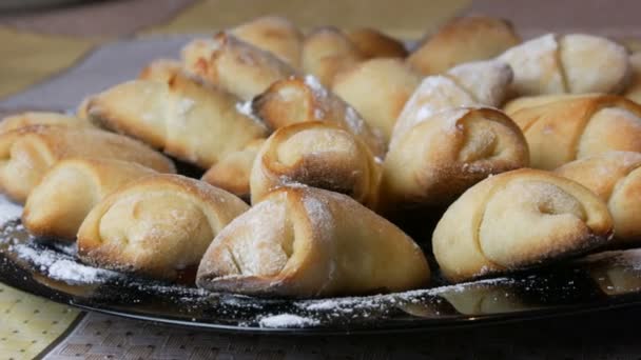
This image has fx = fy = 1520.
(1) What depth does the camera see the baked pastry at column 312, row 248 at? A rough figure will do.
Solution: 469 millimeters
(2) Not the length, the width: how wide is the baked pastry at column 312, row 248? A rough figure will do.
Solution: 35 millimeters
